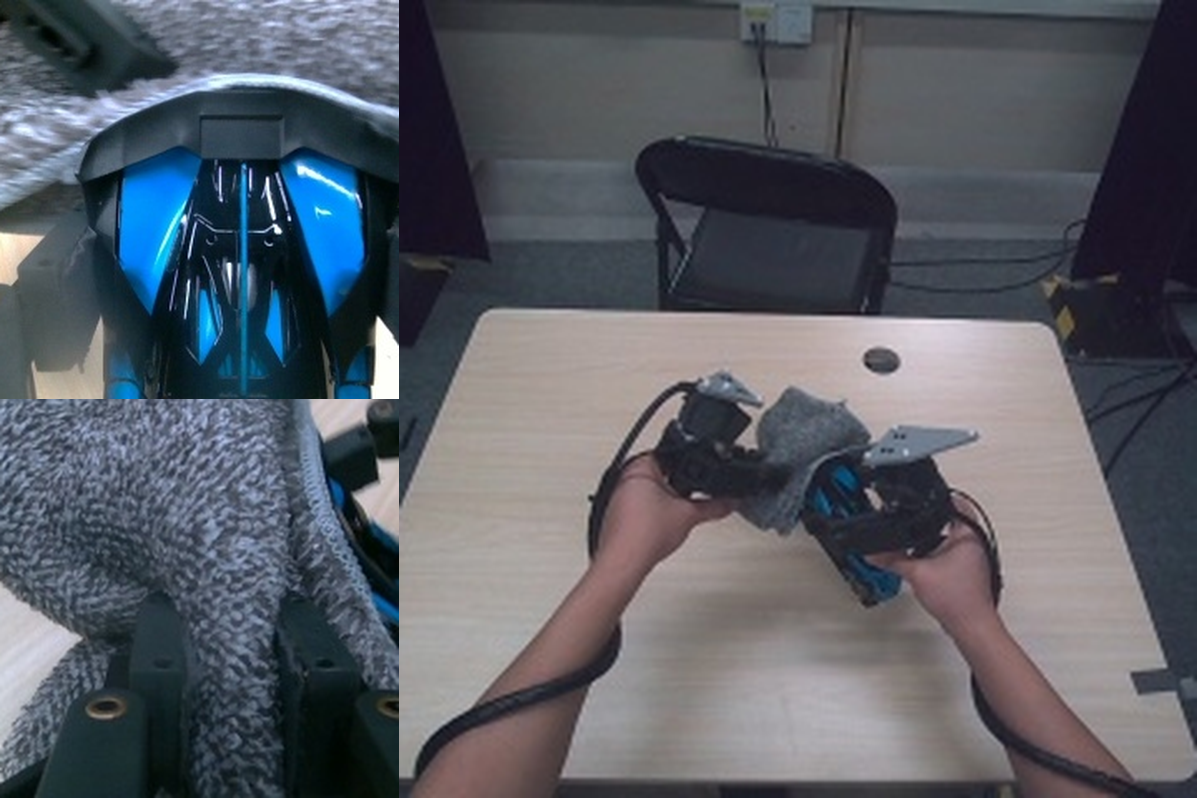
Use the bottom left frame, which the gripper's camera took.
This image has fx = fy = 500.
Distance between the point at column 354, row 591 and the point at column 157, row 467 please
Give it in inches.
Approximately 1.8 in
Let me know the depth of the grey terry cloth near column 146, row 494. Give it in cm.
Approximately 9.6 cm
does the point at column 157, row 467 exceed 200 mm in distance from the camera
No
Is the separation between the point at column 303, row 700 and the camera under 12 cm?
Yes
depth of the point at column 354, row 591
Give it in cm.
Approximately 10.0 cm
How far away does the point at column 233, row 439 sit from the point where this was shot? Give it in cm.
Approximately 9.8 cm
